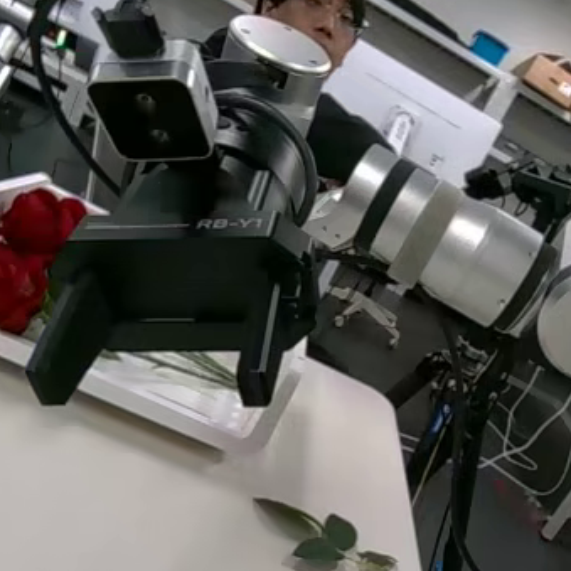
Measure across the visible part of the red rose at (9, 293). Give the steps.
True size ≈ 7.4 cm
Edge pixels: (9, 250), (9, 330)
Apparent size = 330 - 250 = 80 px
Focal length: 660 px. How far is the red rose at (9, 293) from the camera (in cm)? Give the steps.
Distance from the camera = focal length * true size / apparent size = 660 * 7.4 / 80 = 61.0 cm
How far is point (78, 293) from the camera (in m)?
0.28
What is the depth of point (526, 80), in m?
4.80
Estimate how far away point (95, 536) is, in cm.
49.3
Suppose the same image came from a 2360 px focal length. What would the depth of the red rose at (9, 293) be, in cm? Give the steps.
Distance from the camera = focal length * true size / apparent size = 2360 * 7.4 / 80 = 218.3 cm
